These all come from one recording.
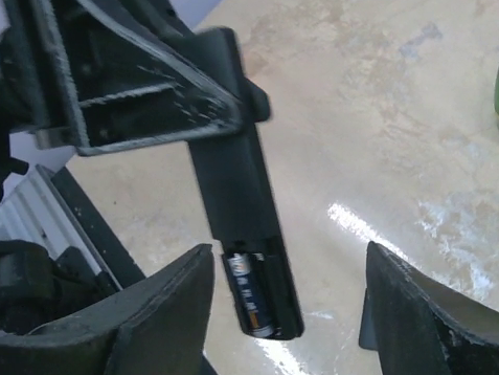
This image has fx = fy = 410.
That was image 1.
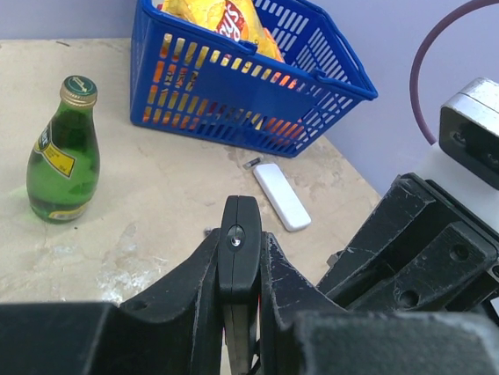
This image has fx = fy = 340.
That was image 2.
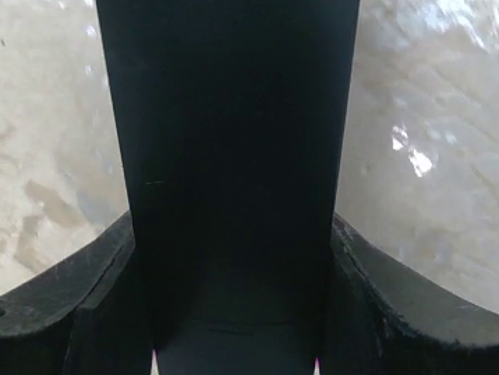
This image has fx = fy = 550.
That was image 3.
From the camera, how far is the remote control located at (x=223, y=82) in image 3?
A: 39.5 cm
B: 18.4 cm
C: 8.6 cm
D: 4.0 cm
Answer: C
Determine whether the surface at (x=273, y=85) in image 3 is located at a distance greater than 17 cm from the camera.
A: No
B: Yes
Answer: A
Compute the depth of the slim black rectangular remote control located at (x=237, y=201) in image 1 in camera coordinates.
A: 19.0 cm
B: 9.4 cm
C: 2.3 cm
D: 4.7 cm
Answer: A
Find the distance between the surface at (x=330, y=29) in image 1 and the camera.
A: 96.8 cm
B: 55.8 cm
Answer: B
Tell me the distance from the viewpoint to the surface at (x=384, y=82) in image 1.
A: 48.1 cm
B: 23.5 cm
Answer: A
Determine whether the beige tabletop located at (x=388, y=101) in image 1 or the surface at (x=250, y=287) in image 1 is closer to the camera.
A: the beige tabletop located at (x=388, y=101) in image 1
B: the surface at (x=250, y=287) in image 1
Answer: B
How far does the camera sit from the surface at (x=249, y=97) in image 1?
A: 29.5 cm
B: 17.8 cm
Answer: B
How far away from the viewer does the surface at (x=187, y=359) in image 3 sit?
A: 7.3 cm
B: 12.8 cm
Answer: B
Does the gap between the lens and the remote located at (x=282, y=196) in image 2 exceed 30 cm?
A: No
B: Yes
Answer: B
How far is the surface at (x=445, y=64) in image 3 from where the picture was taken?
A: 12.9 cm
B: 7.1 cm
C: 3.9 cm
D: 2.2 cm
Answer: A
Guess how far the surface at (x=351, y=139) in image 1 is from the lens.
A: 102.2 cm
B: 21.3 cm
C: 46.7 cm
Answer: C
